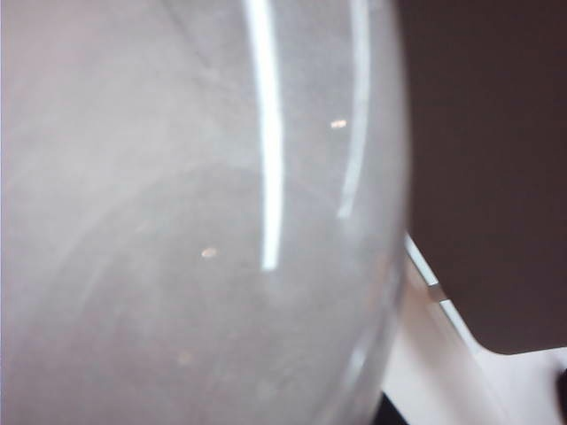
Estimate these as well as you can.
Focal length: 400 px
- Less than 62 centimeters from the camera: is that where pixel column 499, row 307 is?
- yes
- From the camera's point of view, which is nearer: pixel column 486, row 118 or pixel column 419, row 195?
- pixel column 486, row 118
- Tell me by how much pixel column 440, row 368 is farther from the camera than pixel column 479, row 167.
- 7.0 centimeters
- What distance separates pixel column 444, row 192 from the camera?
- 45.3 centimeters
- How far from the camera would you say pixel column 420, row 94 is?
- 42.1 centimeters
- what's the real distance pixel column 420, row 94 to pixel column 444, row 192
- 11.2 centimeters
